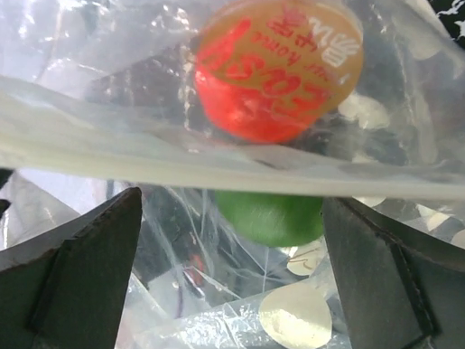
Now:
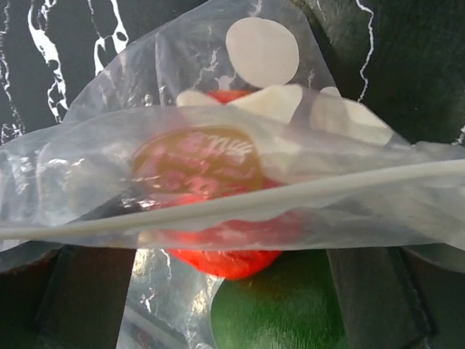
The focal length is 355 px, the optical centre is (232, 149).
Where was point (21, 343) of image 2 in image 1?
on the gripper
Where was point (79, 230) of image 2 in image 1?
moved
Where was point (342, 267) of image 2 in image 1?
on the gripper
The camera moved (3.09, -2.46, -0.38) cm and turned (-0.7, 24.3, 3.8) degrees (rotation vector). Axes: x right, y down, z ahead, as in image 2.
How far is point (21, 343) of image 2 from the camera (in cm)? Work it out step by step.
In image 1: it moves with the camera, so can't triangulate
Depth ≈ 6.7 cm
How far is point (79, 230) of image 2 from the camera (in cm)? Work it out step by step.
In image 1: it moved, so can't triangulate
Depth ≈ 9.6 cm
